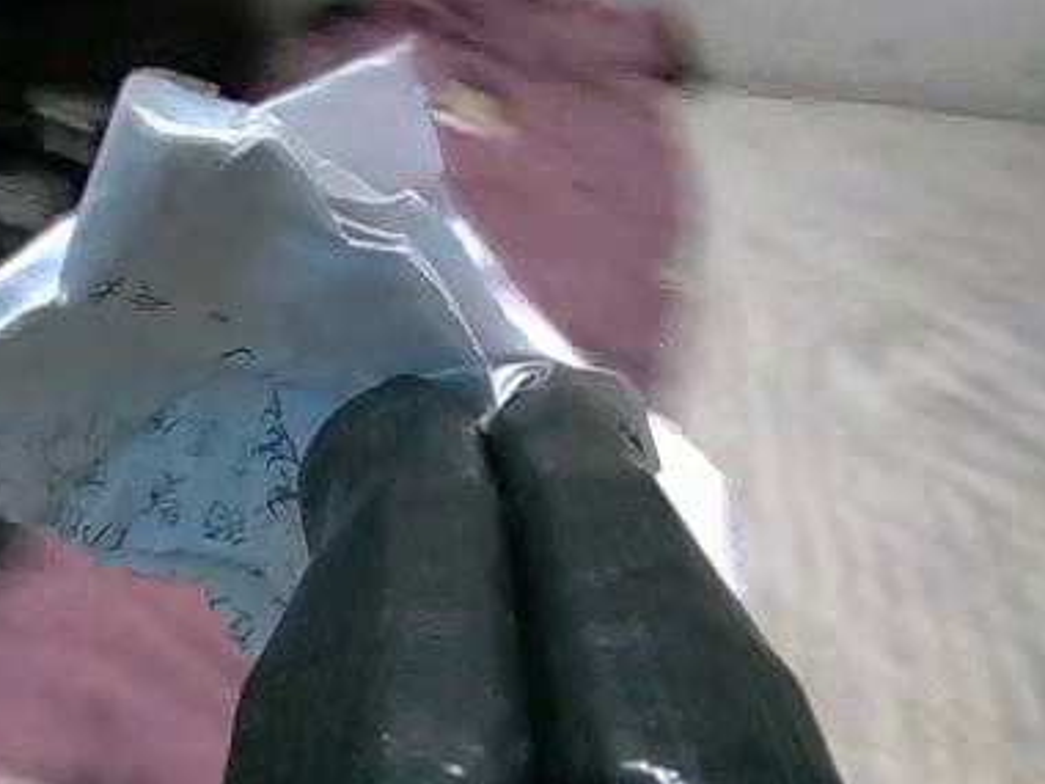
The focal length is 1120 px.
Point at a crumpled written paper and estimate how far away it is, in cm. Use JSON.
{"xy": [204, 320], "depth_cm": 10.1}
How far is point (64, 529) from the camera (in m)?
0.12
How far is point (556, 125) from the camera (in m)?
1.10
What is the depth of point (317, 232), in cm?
9.3
